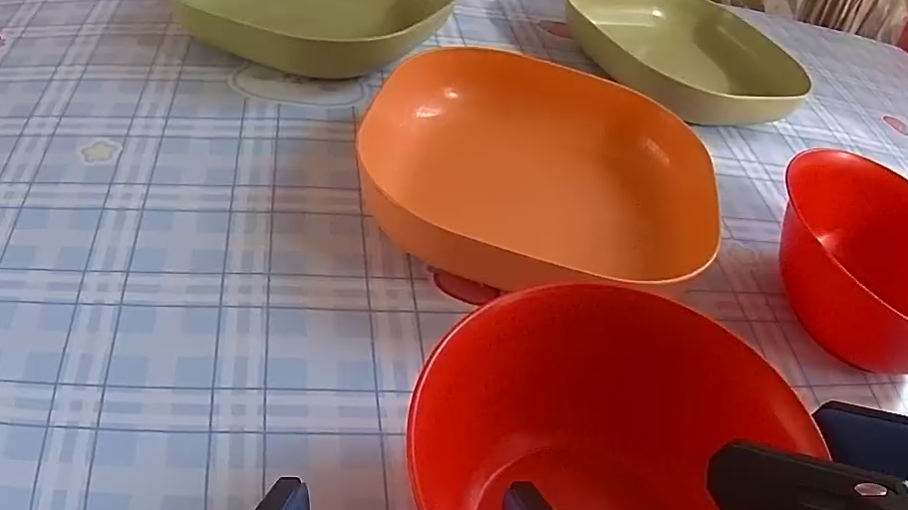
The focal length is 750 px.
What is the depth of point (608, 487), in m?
0.205
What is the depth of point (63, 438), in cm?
20.8
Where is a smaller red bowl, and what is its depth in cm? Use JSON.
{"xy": [882, 272], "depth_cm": 30.8}
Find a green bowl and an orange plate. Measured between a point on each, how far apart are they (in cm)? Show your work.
Green bowl: at (328, 7), depth ~ 40.9 cm
Orange plate: at (511, 168), depth ~ 32.1 cm
Offset in the image plane ~ 14.8 cm
Depth offset = 40.9 - 32.1 = 8.8 cm
Straight-line distance = sqrt(offset in the image plane**2 + depth offset**2) = sqrt(14.8**2 + 8.8**2) = 17.2 cm
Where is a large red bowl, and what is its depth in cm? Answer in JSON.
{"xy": [600, 393], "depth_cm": 20.7}
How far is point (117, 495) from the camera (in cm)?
20.0
